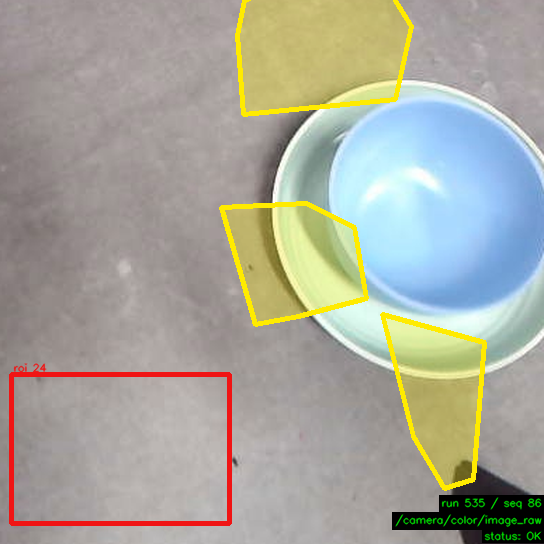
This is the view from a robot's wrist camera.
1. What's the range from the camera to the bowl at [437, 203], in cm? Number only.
42.6
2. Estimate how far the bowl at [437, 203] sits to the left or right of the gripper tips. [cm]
right 14.4
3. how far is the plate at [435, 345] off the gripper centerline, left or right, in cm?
right 13.5
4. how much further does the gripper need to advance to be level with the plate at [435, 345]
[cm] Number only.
27.0
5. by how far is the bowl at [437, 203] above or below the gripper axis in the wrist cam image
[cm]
up 0.1
